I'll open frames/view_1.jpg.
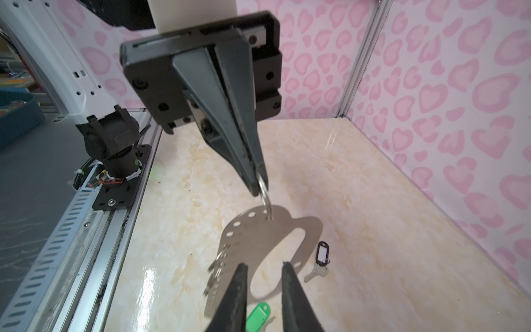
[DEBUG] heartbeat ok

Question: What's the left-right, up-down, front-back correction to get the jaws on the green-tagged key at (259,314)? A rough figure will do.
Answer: Left by 1 centimeter; down by 23 centimeters; forward by 10 centimeters.

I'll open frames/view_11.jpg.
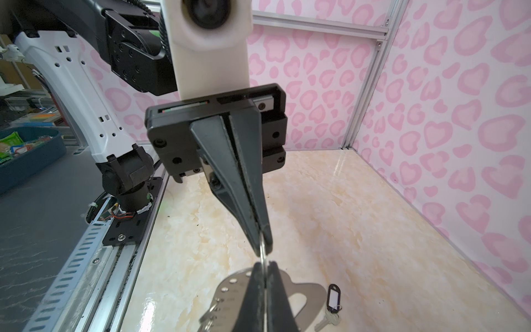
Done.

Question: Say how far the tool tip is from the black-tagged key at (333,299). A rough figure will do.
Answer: 32 centimeters.

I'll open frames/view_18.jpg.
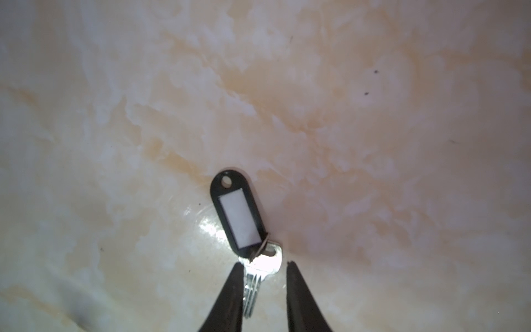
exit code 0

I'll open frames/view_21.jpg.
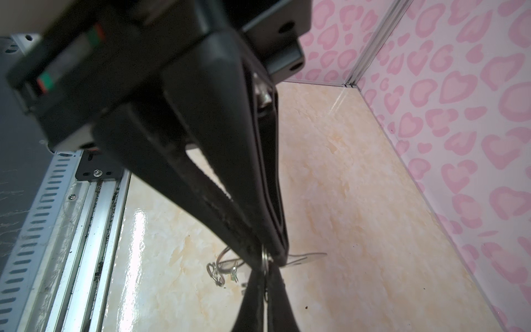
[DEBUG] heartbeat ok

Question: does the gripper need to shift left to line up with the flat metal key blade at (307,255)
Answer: No.

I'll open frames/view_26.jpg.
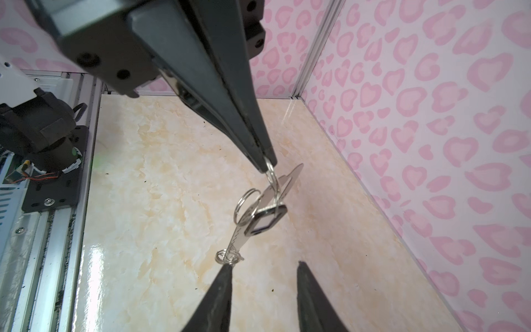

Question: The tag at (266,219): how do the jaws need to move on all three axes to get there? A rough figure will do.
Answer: Right by 0 centimeters; up by 1 centimeter; forward by 2 centimeters.

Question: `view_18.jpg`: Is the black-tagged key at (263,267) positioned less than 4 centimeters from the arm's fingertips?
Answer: Yes.

